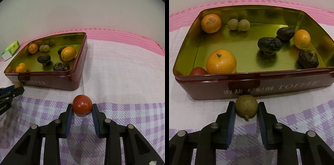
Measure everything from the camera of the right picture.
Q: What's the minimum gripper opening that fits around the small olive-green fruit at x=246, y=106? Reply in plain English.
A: The small olive-green fruit at x=246, y=106: about 2.6 cm.
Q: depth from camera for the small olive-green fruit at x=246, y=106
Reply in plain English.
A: Around 10.9 cm.
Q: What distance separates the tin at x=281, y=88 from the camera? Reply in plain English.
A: It's about 12.4 cm away.
